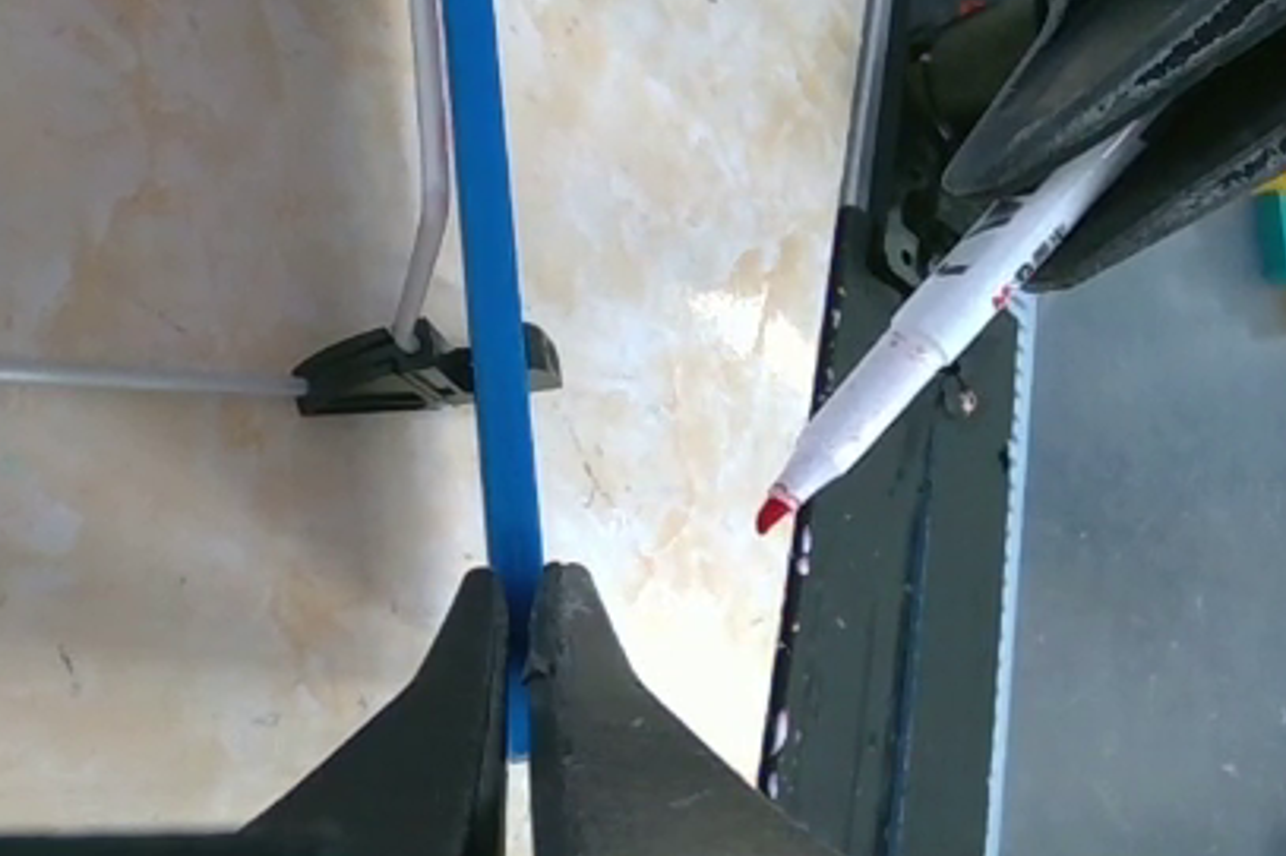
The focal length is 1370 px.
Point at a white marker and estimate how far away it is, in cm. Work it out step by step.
Pixel: (974, 279)
Opposite edges: (756, 520), (1102, 139)
Size in pixels = √((1102 − 756)² + (520 − 139)²) = 515 px
True size ≈ 6.9 cm
Depth = focal length × true size ÷ size in pixels = 1370 × 6.9 ÷ 515 = 18.4 cm
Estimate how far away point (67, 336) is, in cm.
31.8
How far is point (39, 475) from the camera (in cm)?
30.7
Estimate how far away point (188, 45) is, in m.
0.354
